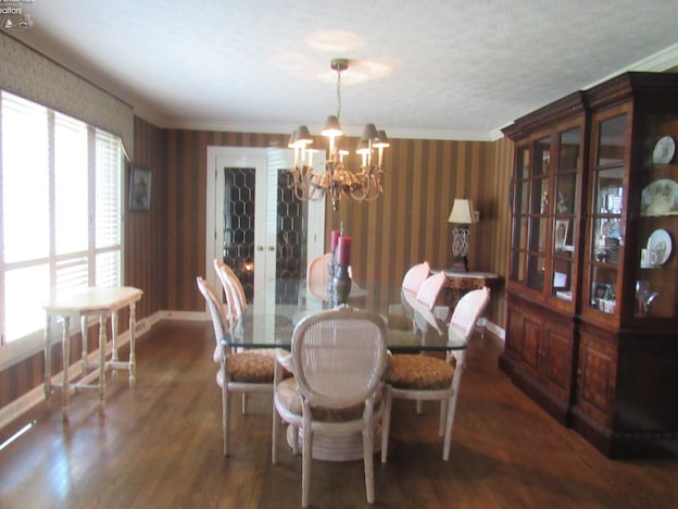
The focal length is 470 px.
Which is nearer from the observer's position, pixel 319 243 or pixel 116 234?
pixel 116 234

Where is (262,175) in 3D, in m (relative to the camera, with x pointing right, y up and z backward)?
(-0.94, 0.97, -5.84)

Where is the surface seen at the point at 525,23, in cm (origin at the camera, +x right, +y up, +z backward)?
(101, 125, -256)

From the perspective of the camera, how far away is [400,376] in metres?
2.64

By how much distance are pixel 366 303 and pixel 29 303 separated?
2262 mm

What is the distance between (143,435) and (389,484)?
4.89 ft

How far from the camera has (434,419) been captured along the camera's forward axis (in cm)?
323

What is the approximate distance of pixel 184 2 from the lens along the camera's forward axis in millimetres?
2395

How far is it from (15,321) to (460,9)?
320cm

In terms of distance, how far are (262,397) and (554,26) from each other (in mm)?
3024

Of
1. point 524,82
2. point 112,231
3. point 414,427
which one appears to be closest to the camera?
point 414,427

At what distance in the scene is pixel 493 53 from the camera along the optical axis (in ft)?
10.0

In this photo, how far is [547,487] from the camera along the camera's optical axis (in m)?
2.42

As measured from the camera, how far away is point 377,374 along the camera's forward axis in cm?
212

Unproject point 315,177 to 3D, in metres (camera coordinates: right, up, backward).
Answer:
(-0.17, 0.56, -3.46)

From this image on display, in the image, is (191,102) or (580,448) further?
(191,102)

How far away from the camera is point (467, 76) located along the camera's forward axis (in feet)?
11.7

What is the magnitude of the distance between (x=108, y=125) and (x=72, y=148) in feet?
1.73

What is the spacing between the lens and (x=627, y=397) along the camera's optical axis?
275cm

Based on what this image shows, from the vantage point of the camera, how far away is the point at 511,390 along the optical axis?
12.4 feet

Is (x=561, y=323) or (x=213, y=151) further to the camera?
(x=213, y=151)

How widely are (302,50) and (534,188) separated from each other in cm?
205

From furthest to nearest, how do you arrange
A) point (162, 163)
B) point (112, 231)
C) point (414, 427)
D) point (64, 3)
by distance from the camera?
point (162, 163)
point (112, 231)
point (414, 427)
point (64, 3)
